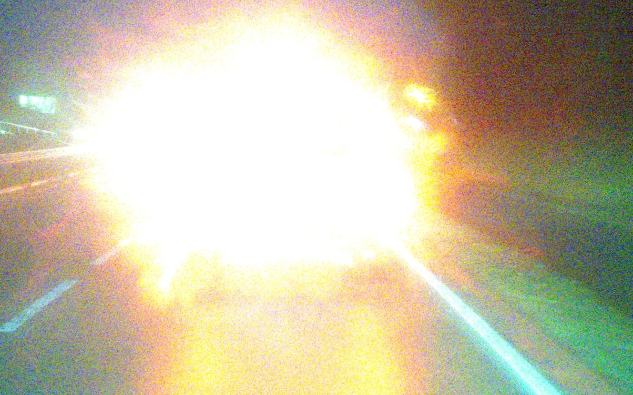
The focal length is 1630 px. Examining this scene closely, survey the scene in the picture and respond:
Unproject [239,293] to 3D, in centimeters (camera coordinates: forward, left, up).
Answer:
(1436, 67, -84)

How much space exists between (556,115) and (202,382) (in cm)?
4324

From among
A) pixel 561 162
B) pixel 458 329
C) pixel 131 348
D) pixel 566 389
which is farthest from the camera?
pixel 561 162

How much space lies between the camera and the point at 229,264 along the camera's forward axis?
14.5 metres

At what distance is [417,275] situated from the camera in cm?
1451

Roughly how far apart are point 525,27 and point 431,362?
47.9m

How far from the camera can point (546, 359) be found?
10.2 m

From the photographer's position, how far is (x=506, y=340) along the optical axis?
11.3 m

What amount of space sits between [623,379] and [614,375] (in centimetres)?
5

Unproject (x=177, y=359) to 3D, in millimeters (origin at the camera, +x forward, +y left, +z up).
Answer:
(10160, 860, -995)

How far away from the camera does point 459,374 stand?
9.49m

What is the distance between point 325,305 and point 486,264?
249 centimetres

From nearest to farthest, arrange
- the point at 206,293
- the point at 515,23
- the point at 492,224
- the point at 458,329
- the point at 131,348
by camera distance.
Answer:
1. the point at 131,348
2. the point at 458,329
3. the point at 206,293
4. the point at 492,224
5. the point at 515,23

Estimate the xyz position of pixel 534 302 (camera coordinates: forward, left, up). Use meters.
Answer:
(13.17, -1.75, -0.85)

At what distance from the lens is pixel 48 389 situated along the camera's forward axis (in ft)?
30.5

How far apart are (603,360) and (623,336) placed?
3.71 feet

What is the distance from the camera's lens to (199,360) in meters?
10.1

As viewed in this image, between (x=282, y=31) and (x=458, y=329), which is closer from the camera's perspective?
(x=458, y=329)

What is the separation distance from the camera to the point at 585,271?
588 inches

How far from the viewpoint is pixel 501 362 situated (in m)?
10.1

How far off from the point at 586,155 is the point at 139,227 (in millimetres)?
28178

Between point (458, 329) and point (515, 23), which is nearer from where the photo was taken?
point (458, 329)
